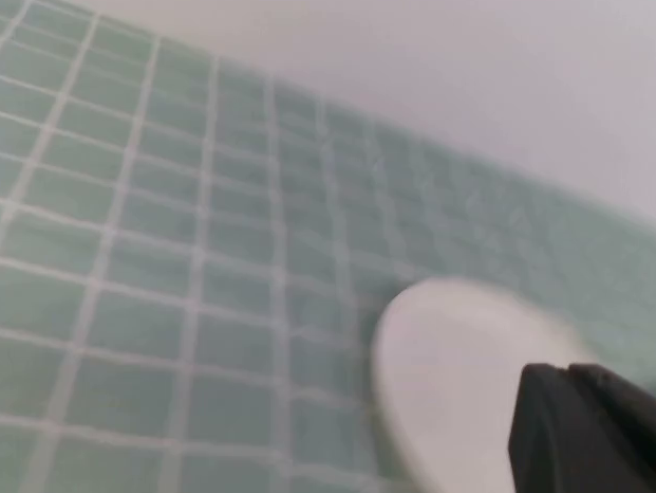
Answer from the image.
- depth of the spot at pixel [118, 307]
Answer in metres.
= 0.346
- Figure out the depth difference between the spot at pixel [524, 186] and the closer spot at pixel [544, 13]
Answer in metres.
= 0.130
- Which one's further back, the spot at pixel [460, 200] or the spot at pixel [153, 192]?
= spot at pixel [460, 200]
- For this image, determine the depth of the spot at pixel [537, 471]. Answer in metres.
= 0.101
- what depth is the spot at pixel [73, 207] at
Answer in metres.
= 0.388
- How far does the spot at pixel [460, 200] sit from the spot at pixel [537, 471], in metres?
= 0.555
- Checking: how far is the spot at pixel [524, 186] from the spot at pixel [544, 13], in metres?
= 0.195
